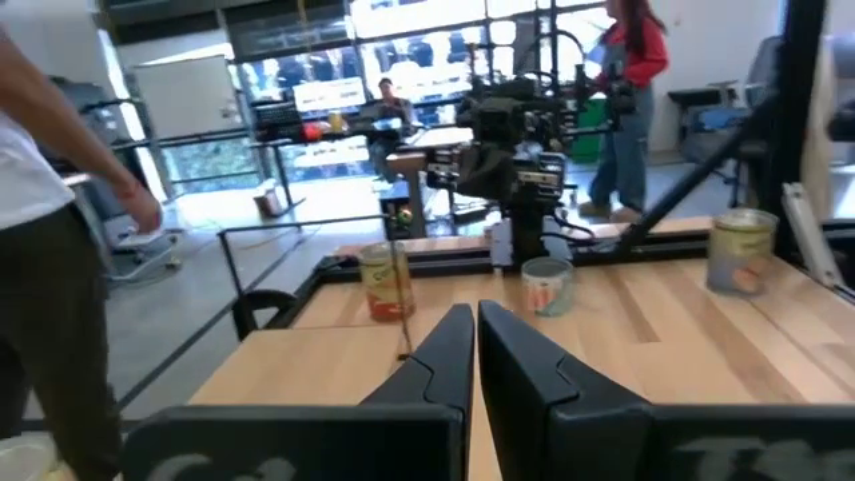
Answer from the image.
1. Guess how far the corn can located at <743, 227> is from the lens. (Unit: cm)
~52.4 centimetres
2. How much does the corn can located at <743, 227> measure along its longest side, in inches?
~4.3 inches
